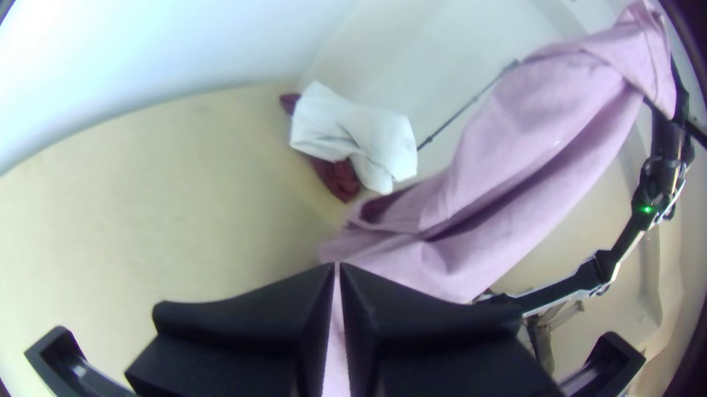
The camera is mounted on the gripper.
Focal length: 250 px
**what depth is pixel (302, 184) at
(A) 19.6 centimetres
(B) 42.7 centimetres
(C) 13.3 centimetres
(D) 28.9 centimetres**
(B)

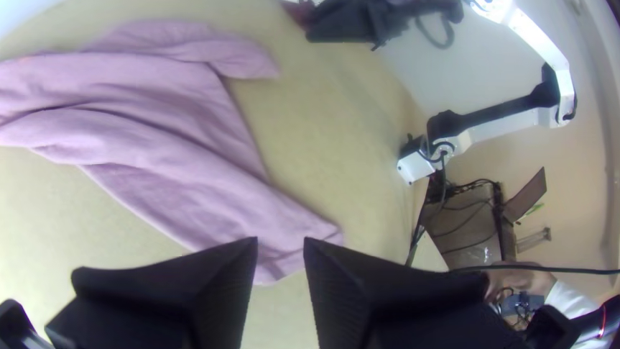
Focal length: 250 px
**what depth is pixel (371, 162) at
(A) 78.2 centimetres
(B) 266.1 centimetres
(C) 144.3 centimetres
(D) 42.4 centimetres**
(D)

